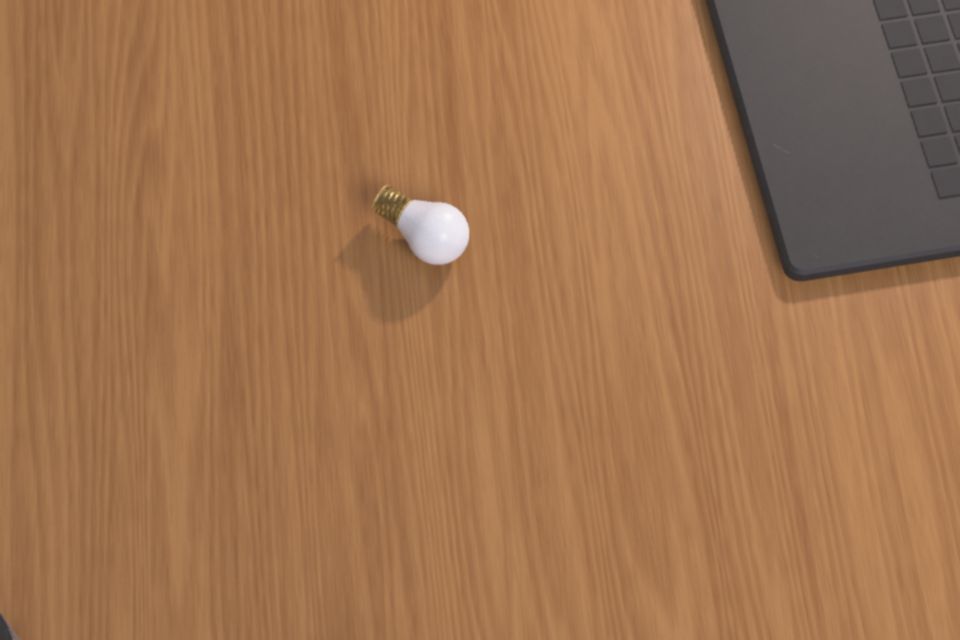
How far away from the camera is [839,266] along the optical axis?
961 mm

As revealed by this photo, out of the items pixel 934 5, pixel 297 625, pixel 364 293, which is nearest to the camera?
pixel 297 625

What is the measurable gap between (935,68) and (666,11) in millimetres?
151

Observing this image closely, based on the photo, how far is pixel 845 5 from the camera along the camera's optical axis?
3.379ft

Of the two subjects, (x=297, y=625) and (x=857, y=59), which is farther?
(x=857, y=59)

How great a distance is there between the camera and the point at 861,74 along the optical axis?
1.011 metres

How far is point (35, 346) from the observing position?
37.05 inches

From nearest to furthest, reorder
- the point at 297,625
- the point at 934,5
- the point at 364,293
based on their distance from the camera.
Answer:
the point at 297,625 < the point at 364,293 < the point at 934,5

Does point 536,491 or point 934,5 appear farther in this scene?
point 934,5

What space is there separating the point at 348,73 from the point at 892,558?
15.27 inches

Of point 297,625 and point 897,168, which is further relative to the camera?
point 897,168

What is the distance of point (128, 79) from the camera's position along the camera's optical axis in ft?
3.313

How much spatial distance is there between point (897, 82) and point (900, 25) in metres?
0.037

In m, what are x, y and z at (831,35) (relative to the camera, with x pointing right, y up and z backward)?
(0.194, 0.157, -1.021)

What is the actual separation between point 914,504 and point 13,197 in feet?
1.610

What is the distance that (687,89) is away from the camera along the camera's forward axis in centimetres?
101.8

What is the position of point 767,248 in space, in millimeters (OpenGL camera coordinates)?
(152, 38, -977)

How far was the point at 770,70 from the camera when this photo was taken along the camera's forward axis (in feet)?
3.315

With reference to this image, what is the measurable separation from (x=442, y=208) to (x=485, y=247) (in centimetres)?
3.9

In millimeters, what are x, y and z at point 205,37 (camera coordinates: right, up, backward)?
(-152, 156, -1023)

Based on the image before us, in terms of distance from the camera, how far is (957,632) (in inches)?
35.11

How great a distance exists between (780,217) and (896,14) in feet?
0.485

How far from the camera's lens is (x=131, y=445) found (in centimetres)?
92.0
